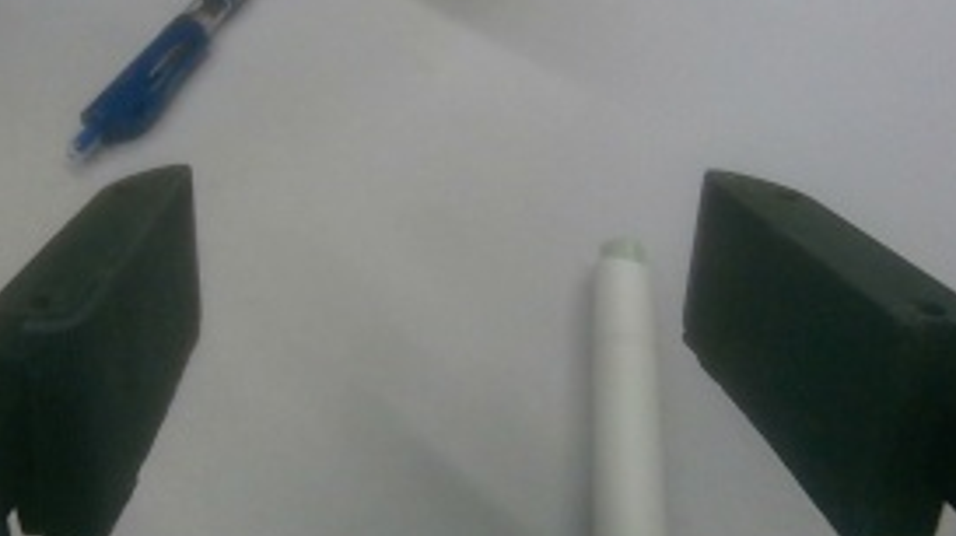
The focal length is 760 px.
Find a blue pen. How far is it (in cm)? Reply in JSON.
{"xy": [124, 110], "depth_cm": 21.2}
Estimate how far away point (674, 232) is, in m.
0.192
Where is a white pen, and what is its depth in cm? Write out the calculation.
Position in the image: (628, 527)
Endpoints: (593, 409), (656, 409)
Size in the image = 656 - 593 = 63 px
Real size ~ 1.2 cm
Depth = focal length * real size / size in the image = 760 * 1.2 / 63 = 14.5 cm
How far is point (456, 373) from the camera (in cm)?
16.4
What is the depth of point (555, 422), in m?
0.156
